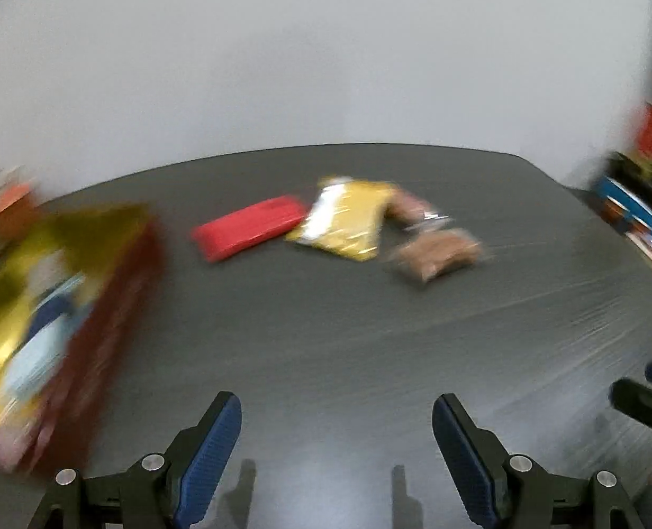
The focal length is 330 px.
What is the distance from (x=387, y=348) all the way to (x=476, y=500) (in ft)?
0.575

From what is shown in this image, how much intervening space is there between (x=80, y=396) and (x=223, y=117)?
0.431m

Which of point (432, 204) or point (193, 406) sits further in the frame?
point (432, 204)

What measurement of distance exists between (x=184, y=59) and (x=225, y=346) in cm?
41.0

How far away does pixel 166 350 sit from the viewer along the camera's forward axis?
0.724 ft

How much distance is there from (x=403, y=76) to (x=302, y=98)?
173mm

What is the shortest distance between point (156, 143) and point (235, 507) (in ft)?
1.614

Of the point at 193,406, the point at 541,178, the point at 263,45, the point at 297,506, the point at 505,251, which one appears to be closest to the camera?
the point at 297,506

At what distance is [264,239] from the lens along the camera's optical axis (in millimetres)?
322

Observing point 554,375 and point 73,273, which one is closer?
point 554,375

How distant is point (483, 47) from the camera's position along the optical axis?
1.503 feet

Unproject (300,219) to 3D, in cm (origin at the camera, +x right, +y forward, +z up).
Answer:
(-2.7, 34.2, 4.8)

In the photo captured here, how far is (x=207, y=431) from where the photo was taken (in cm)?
8.1

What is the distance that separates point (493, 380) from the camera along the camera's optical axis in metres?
0.216

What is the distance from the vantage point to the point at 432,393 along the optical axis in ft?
0.680

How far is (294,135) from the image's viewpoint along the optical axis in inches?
19.98

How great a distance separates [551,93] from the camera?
0.543 metres

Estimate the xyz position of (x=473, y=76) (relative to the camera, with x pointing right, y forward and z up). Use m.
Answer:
(0.270, 0.497, 0.367)

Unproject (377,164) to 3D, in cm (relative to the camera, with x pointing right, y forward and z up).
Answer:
(8.0, 50.3, 16.3)

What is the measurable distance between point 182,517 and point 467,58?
2.211 feet

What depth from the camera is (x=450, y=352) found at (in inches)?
9.26

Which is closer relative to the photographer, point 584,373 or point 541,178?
point 584,373

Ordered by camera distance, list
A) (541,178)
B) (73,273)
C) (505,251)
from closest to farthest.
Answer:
(73,273) → (505,251) → (541,178)
